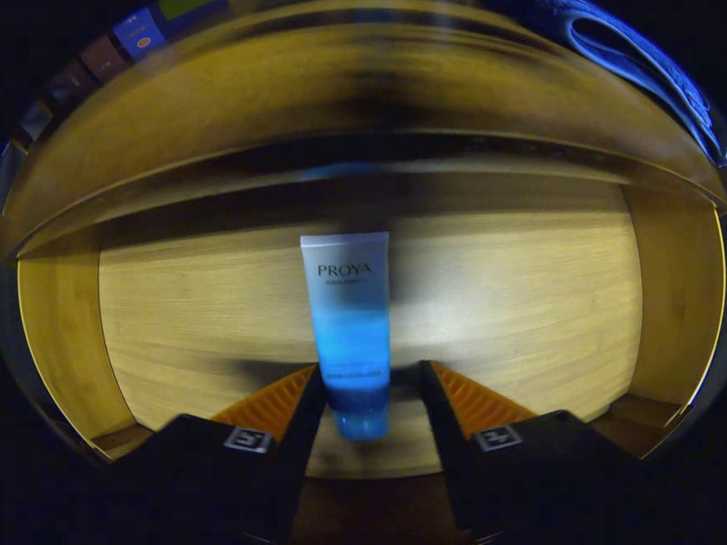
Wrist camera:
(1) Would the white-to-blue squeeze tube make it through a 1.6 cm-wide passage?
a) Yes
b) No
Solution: b
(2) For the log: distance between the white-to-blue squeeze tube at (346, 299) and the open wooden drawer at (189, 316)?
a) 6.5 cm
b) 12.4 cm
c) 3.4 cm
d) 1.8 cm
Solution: b
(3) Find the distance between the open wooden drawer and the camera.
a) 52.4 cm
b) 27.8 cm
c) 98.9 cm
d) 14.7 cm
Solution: d
